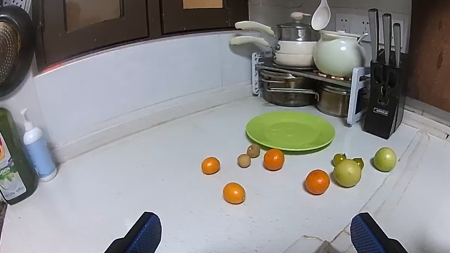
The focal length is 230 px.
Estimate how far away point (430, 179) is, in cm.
39.0
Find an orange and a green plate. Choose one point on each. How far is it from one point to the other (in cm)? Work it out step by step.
Orange: at (317, 181), depth ≈ 36.5 cm
Green plate: at (284, 130), depth ≈ 58.9 cm
Offset in the image plane ≈ 10.4 cm
Depth offset = 58.9 − 36.5 = 22.4 cm
Straight-line distance = √(offset in the image plane² + depth offset²) = √(10.4² + 22.4²) = 24.7 cm
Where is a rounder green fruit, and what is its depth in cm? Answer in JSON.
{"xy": [385, 159], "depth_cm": 40.9}
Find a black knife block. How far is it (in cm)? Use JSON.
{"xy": [384, 115], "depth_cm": 53.5}
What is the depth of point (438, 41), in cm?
44.9
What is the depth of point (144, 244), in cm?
8.5
